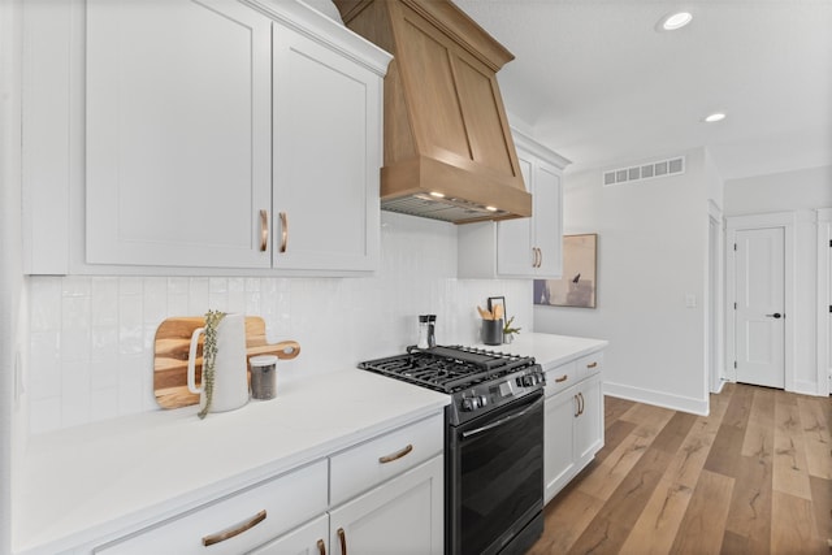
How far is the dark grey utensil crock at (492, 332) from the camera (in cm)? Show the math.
Edges: (492, 319), (492, 345)
Actual size ≈ 18.3 cm
Apparent size = 345 − 319 = 26 px
Focal length ≈ 380 px
Distance from the camera = focal length × actual size ÷ apparent size = 380 × 18.3 ÷ 26 = 267.5 cm
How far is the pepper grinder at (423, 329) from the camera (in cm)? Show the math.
Edges: (426, 314), (424, 349)
Actual size ≈ 20.3 cm
Apparent size = √((426 − 424)² + (349 − 314)²) = 35 px
Distance from the camera = focal length × actual size ÷ apparent size = 380 × 20.3 ÷ 35 = 220.4 cm
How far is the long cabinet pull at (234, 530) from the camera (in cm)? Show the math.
Edges: (202, 545), (267, 514)
Actual size ≈ 17.2 cm
Apparent size = √((267 − 202)² + (545 − 514)²) = 72 px
Distance from the camera = focal length × actual size ÷ apparent size = 380 × 17.2 ÷ 72 = 90.8 cm
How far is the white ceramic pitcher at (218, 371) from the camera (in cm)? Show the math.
Edges: (213, 311), (220, 413)
Actual size ≈ 35.0 cm
Apparent size = √((220 − 213)² + (413 − 311)²) = 102 px
Distance from the camera = focal length × actual size ÷ apparent size = 380 × 35.0 ÷ 102 = 130.4 cm
